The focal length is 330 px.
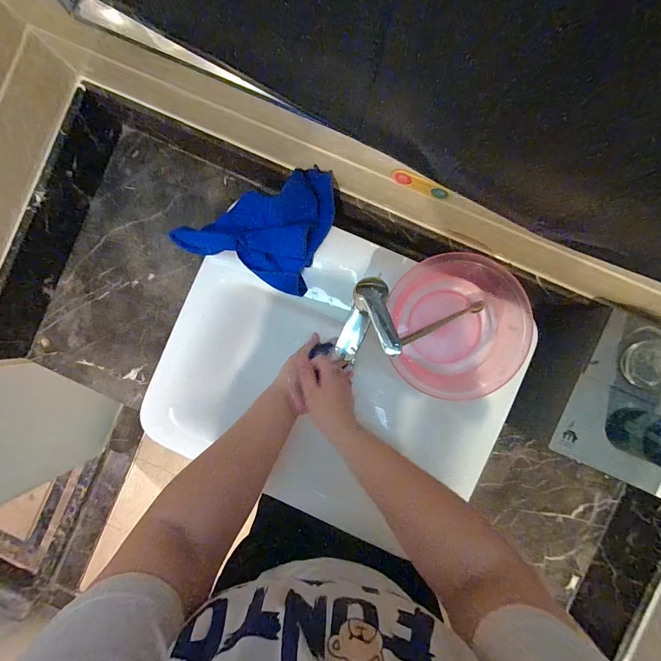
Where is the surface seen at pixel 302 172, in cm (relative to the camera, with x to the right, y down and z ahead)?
(-4.4, -24.9, 51.4)

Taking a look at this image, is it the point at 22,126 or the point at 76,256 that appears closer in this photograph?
the point at 22,126

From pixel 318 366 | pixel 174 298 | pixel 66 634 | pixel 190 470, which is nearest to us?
pixel 66 634

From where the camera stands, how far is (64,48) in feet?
1.695

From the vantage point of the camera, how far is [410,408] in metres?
0.602

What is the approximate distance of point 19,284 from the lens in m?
0.598

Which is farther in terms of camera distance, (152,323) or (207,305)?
(152,323)

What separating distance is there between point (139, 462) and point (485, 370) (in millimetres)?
1449

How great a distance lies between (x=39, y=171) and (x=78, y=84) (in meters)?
0.160

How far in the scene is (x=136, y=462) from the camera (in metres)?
1.371

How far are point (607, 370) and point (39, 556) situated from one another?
6.574ft

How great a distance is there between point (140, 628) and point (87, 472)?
4.639 ft

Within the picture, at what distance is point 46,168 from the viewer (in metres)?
0.570

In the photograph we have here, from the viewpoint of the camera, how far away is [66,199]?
2.014ft

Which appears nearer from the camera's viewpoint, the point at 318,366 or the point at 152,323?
the point at 318,366

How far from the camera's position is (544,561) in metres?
0.635

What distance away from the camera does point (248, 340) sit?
612 millimetres

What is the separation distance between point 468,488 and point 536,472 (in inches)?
7.81

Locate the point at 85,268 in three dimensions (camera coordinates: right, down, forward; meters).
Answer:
(-0.493, -0.124, 0.658)

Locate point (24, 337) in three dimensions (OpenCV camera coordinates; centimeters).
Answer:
(-60.3, 1.4, 64.6)

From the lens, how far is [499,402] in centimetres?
52.7

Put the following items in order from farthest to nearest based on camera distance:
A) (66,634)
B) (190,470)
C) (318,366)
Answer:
(318,366) → (190,470) → (66,634)

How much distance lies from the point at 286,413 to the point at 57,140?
2.009 feet
